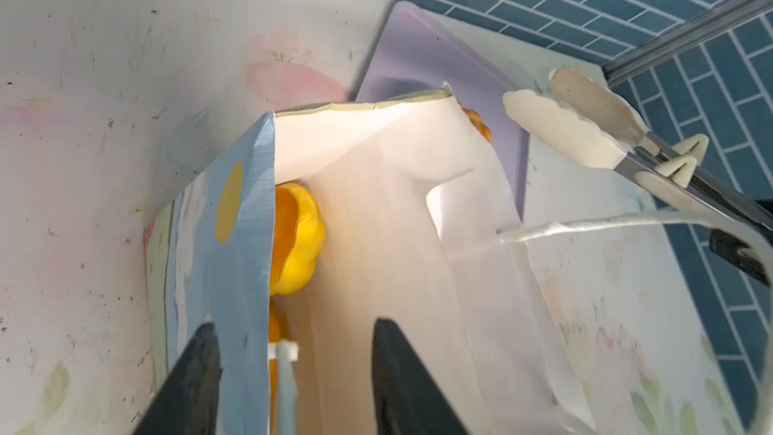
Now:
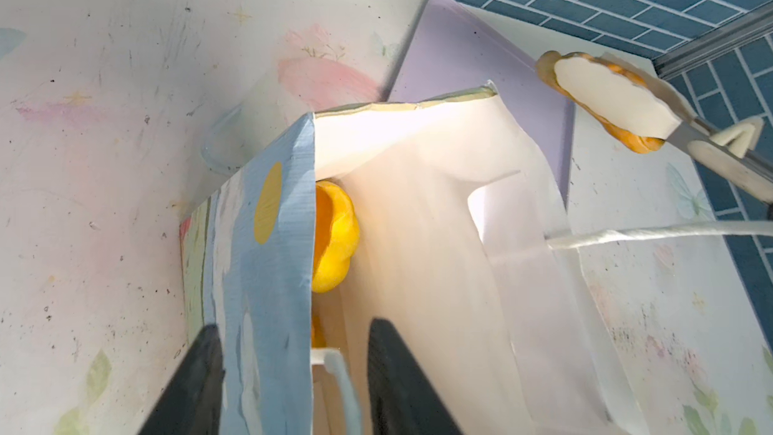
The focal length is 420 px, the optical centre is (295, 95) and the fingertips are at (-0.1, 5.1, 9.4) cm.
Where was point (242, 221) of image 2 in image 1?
[204, 222]
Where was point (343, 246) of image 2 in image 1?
[308, 247]
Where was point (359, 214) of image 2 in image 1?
[323, 215]
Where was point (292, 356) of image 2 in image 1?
[251, 352]
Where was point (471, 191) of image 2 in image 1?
[429, 189]
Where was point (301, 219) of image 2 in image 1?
[260, 216]
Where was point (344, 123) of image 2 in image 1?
[305, 122]
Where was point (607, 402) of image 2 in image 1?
[553, 387]
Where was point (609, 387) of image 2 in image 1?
[555, 372]
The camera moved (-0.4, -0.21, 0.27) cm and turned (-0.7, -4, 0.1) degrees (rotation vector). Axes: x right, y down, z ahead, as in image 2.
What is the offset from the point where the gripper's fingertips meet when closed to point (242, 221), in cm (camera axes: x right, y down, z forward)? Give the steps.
Same point in image 1: (204, 222)
Lens distortion: small
Without the rotation = (204, 222) rotated by (0.7, 4, -0.1) degrees = (235, 215)
Shift in x = 235 - 242 = -7 px, too small to triangulate
Estimated depth: about 18.4 cm
Right of the camera: about -2.3 cm
Down from the camera: about 5.1 cm
From the fingertips = (right, down, depth) - fingertips = (-2.3, 5.1, 18.4) - (-0.1, 5.1, 9.4) = (-2.2, 0.0, 9.0) cm
Between the fingers? no
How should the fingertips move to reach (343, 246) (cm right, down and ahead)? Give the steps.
Same point in image 1: (308, 247)
Lens distortion: small
Without the rotation = (308, 247) rotated by (0.7, 4, -0.1) degrees = (338, 242)
Shift in x = 338 - 343 = -5 px, too small to triangulate
Estimated depth: about 27.8 cm
Right of the camera: about 3.2 cm
Down from the camera: about 9.3 cm
From the fingertips = (right, down, depth) - fingertips = (3.2, 9.3, 27.8) - (-0.1, 5.1, 9.4) = (3.3, 4.2, 18.4) cm
Between the fingers? no
